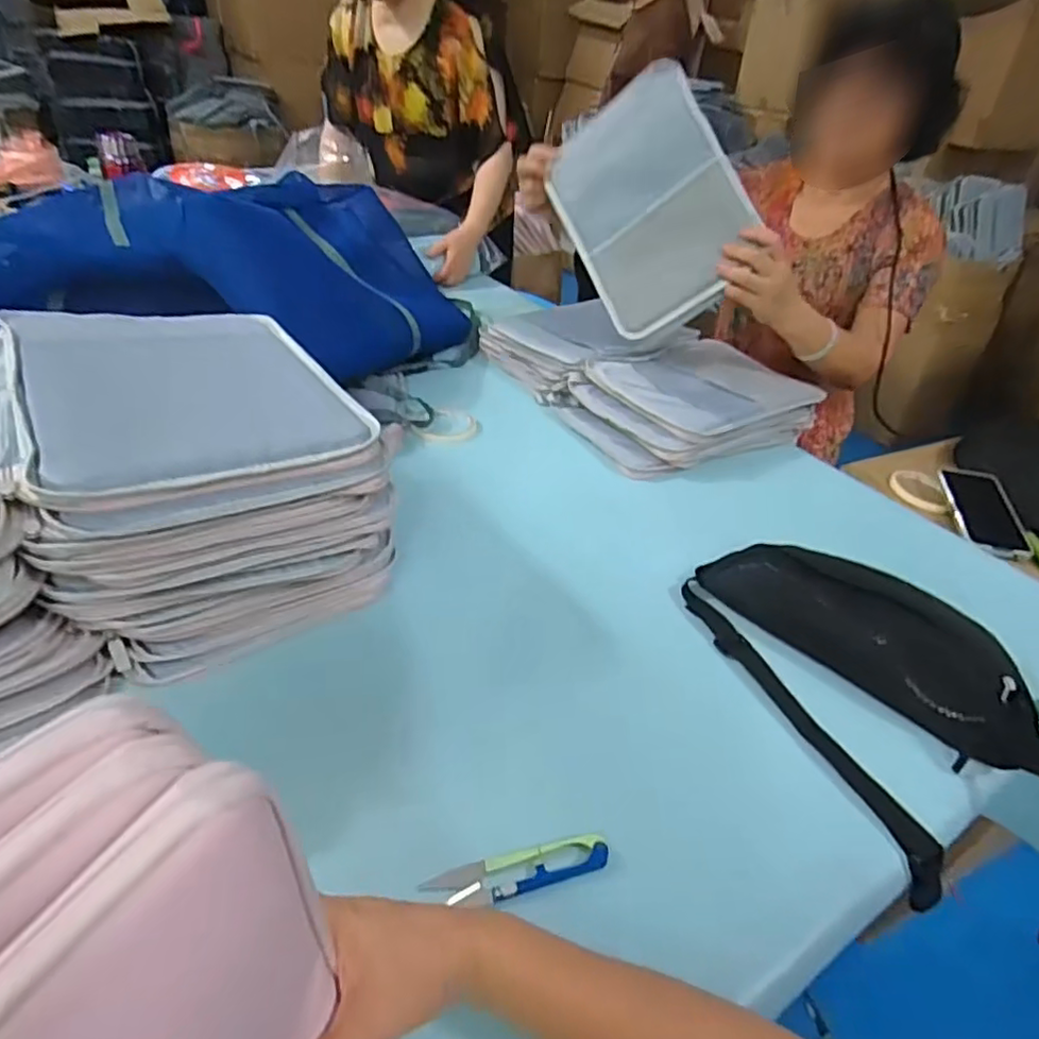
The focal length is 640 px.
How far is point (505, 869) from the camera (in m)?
0.407
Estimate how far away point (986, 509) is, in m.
0.817
